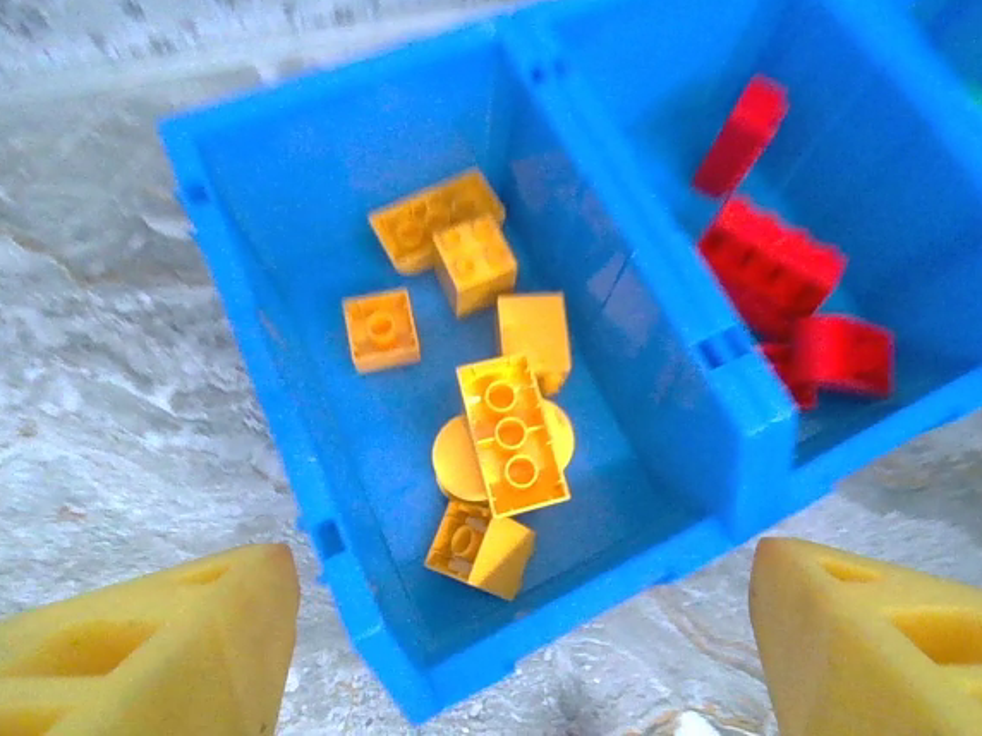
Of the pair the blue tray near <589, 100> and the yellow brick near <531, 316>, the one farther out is the yellow brick.
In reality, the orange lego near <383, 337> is 3.2cm wide.
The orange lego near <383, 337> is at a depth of 32.6cm.
